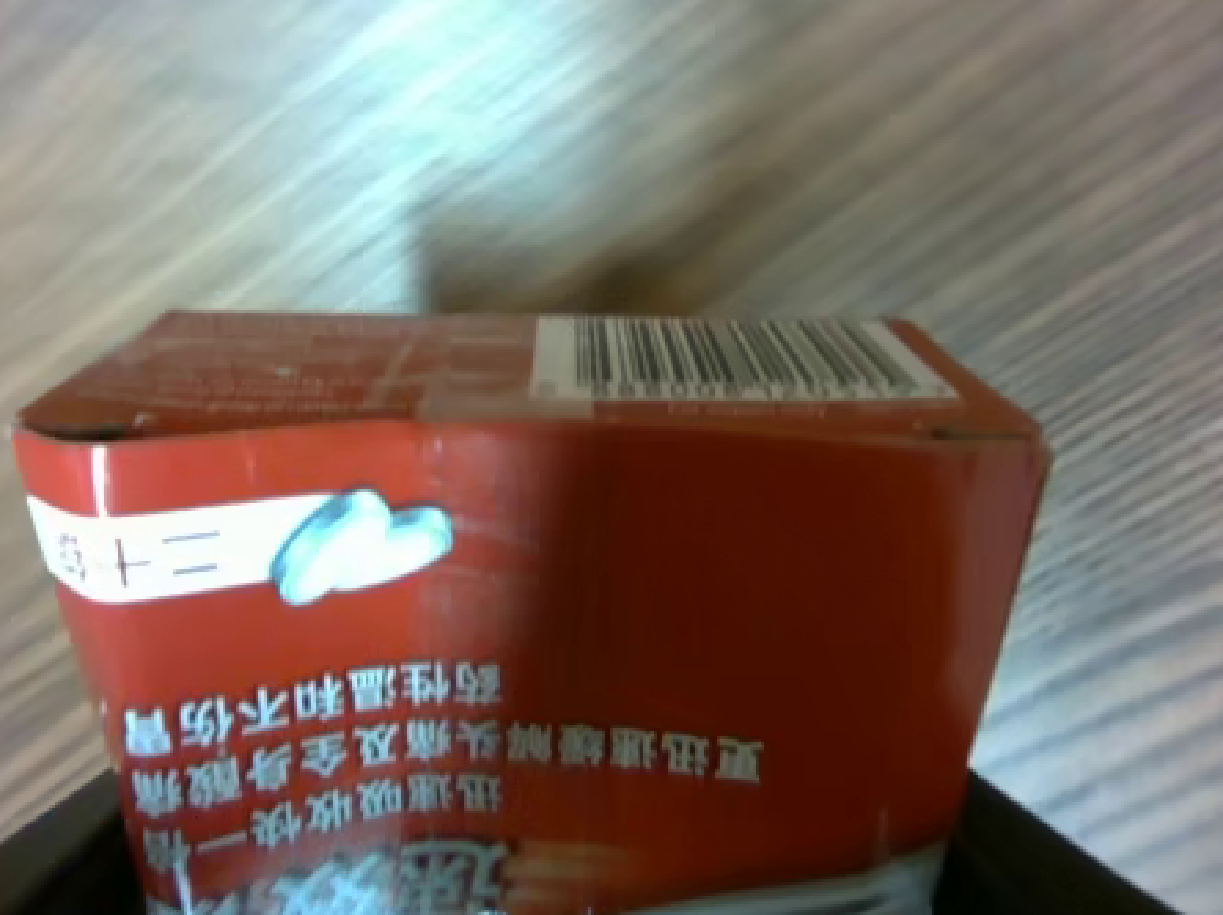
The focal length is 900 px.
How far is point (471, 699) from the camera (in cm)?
6.3
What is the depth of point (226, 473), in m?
0.056
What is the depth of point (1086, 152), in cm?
12.2
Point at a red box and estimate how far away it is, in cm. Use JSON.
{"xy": [534, 586], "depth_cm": 6.0}
